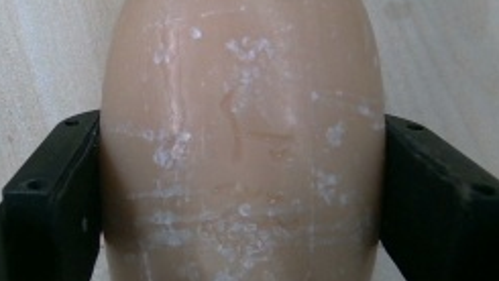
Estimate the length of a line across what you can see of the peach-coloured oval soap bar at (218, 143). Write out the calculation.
Physical span: about 5.1 cm
Edge pixels: (102, 143), (383, 143)
Apparent span = 383 - 102 = 281 px
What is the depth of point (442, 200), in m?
0.07
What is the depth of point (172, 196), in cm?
7.1
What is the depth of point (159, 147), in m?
0.07
